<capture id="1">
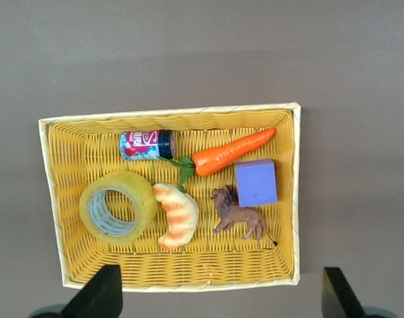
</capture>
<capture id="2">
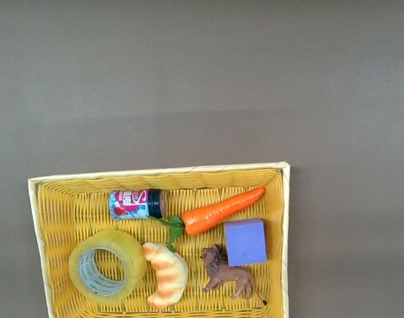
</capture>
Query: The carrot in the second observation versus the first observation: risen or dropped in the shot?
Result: dropped
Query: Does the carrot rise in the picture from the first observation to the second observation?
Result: no
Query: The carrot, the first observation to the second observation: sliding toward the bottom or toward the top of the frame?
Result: toward the bottom
